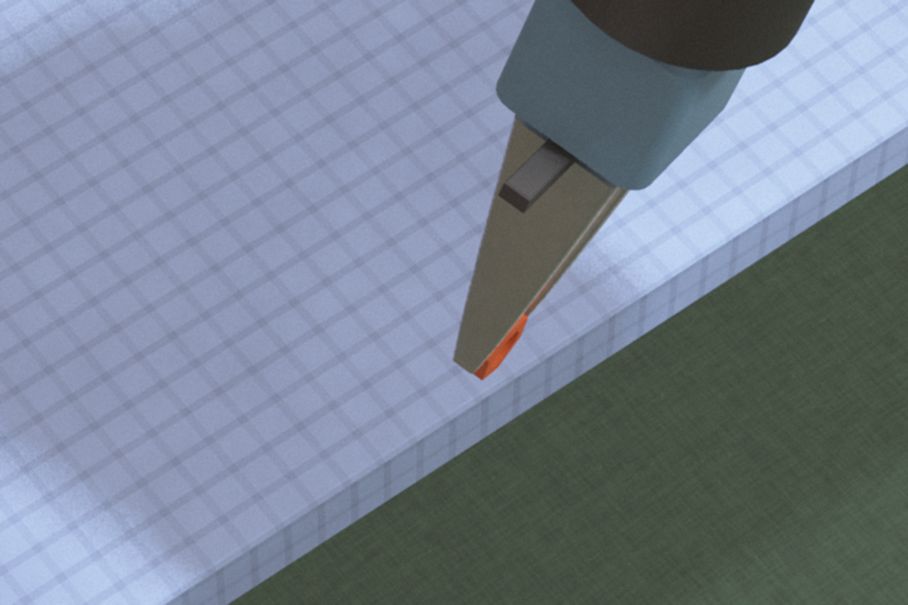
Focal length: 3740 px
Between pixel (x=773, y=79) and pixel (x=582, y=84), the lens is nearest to pixel (x=582, y=84).
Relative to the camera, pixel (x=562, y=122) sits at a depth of 1.0 meters.
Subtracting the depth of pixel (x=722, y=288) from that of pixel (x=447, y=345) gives -1.0 meters.
